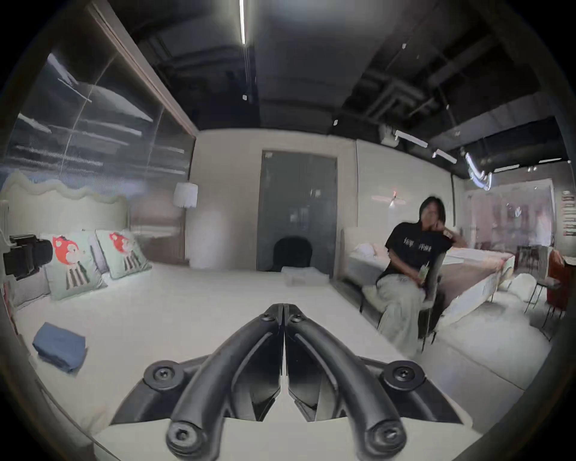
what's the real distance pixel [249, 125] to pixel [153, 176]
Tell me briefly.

Roughly 2.07 m in a straight line.

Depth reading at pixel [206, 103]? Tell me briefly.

Around 2.82 m.

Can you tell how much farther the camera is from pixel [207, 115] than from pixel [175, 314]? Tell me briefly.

By about 2.28 m.

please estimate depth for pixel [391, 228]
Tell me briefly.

Estimated at 3.22 m.

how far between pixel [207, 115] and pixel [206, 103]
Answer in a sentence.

That's roughly 0.40 m.

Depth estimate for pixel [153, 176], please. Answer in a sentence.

That's 1.75 m.

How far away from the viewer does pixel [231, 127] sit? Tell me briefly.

Roughly 2.89 m from the viewpoint.

